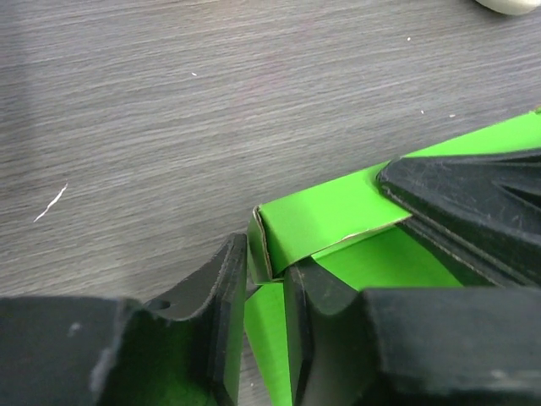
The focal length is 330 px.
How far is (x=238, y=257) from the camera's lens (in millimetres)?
117

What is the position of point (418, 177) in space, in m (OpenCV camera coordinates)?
(0.048, -0.009, 0.108)

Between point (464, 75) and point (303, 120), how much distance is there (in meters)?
0.13

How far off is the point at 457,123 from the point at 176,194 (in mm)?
193

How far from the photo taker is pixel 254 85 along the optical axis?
21.4 cm

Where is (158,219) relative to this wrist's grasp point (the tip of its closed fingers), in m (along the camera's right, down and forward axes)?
(-0.060, -0.010, 0.037)

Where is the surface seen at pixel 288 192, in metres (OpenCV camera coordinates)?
(0.010, -0.007, 0.199)

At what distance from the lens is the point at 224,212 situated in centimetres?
19.2

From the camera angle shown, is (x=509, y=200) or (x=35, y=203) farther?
(x=35, y=203)

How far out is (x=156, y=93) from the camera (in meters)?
0.20

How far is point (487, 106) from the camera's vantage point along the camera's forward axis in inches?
9.17

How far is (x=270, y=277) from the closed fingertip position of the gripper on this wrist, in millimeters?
30

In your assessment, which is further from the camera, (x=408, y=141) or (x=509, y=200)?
(x=408, y=141)

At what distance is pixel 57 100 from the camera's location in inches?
7.69

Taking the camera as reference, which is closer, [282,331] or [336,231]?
[336,231]

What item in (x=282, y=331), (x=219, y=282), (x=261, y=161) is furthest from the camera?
(x=261, y=161)

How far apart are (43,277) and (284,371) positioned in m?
0.14

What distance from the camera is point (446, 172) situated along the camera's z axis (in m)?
0.11

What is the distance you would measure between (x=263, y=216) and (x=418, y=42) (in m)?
0.20

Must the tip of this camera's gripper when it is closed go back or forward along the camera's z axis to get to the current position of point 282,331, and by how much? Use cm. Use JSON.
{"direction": "forward", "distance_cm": 2.7}

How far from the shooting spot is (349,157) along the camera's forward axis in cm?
21.0

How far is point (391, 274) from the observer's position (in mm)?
193

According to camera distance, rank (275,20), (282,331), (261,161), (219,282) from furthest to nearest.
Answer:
(275,20), (261,161), (282,331), (219,282)

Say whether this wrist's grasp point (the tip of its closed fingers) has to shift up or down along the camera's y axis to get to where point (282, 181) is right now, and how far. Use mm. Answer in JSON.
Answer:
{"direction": "up", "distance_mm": 32}

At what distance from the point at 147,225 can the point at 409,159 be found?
0.14 meters

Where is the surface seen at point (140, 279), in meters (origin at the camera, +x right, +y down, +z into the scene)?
(-0.070, 0.040, 0.178)

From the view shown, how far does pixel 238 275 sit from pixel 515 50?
27.9cm
